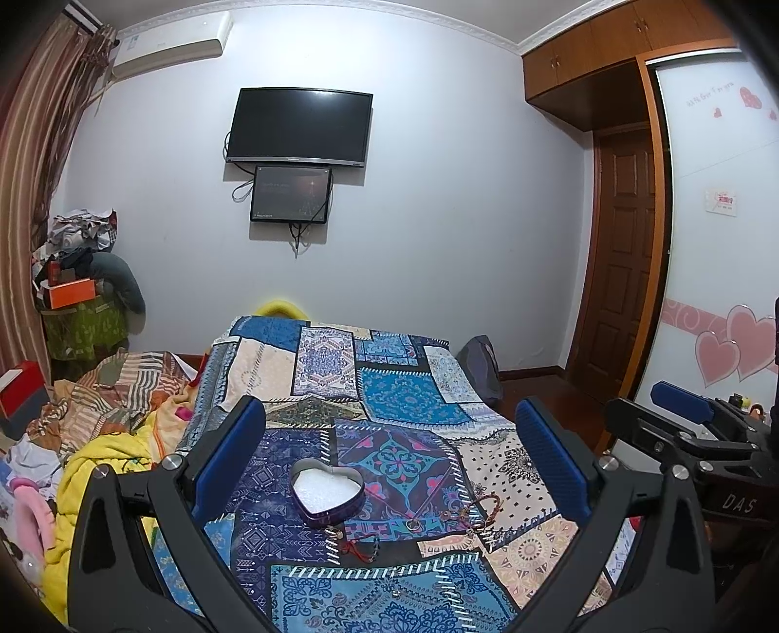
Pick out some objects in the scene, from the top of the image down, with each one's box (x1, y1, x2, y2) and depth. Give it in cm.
black flat-screen television: [226, 88, 372, 167], 119.8 cm
brown wooden door: [570, 130, 654, 402], 167.1 cm
small black monitor: [250, 166, 332, 224], 132.2 cm
dark gray backpack: [456, 335, 503, 407], 169.5 cm
heart-shaped box: [290, 458, 365, 528], 30.4 cm

